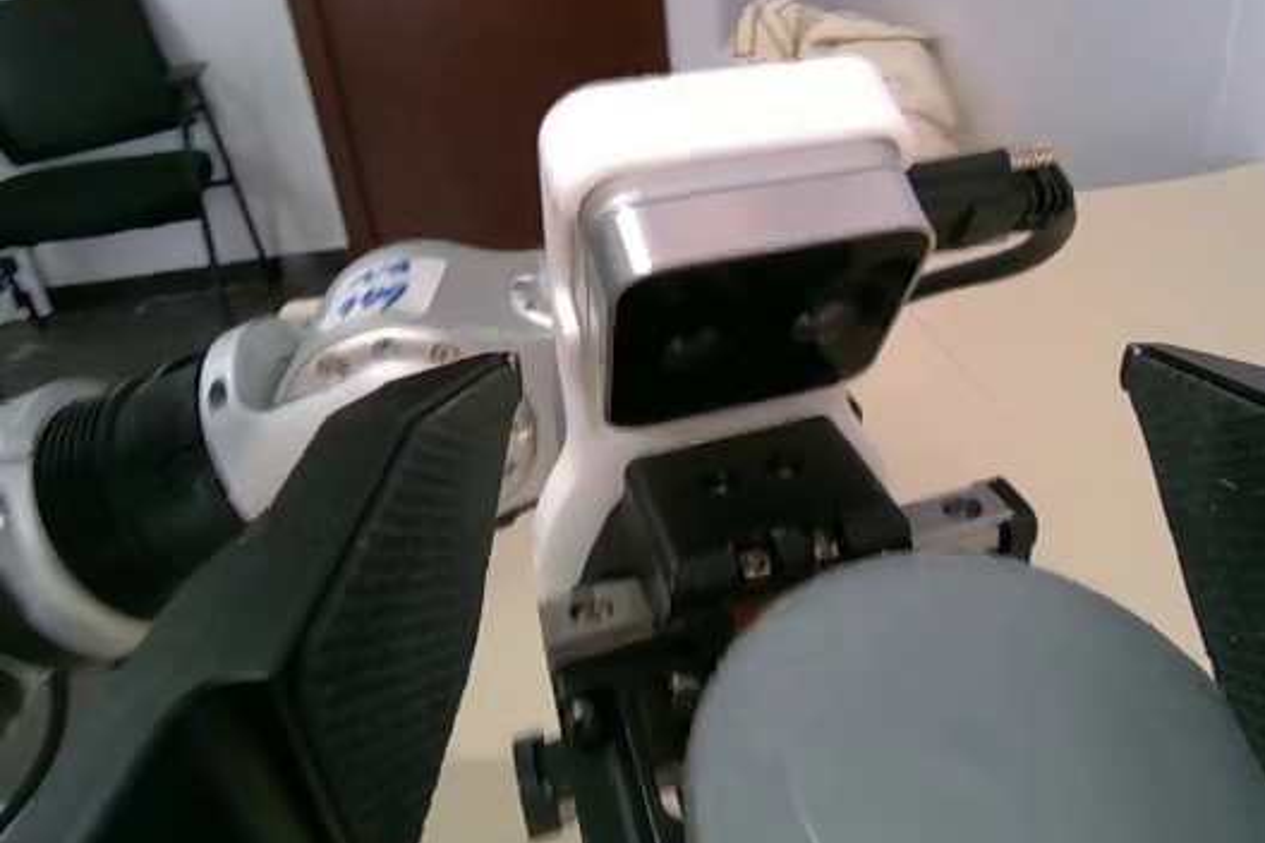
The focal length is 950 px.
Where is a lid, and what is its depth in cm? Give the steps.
Location: (959, 734)
Opposite edges: (695, 726), (1237, 726)
Apparent size = 1237 - 695 = 542 px
Real size ≈ 4.3 cm
Depth = focal length · real size / apparent size = 950 · 4.3 / 542 = 7.5 cm
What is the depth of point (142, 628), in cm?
21.8
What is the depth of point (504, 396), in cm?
9.6
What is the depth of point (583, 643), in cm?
12.4
